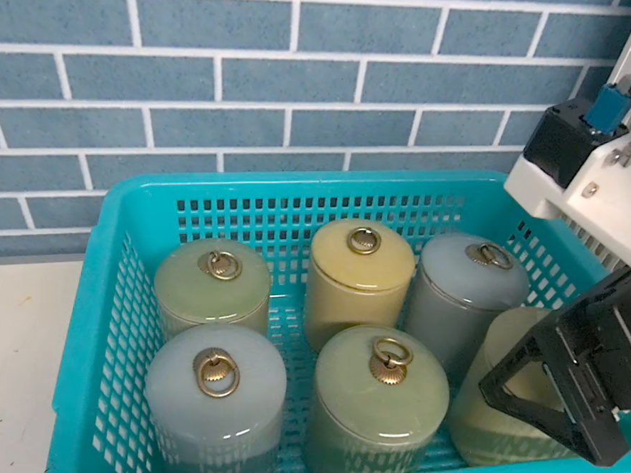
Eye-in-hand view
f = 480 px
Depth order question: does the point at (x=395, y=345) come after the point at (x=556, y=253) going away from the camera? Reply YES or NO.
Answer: NO
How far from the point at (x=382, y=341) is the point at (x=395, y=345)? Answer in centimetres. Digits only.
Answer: 0.8
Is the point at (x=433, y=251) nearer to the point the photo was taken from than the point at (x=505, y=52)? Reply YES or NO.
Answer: YES
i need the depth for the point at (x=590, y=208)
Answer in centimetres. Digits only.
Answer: 22.6
